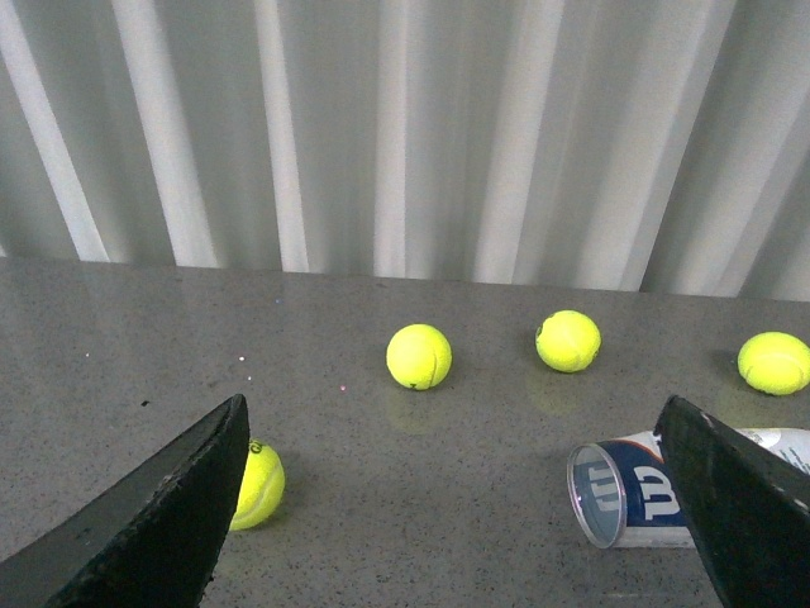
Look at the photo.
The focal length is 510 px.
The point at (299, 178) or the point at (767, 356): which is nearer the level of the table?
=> the point at (767, 356)
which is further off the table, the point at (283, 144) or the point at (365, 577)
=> the point at (283, 144)
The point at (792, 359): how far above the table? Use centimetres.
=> 5.3cm
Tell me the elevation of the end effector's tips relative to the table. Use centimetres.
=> 27.7cm
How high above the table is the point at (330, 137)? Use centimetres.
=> 19.4cm
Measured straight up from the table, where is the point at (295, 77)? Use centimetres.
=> 26.7cm
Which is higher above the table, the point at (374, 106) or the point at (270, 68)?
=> the point at (270, 68)
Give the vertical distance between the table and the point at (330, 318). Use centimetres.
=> 0.0cm
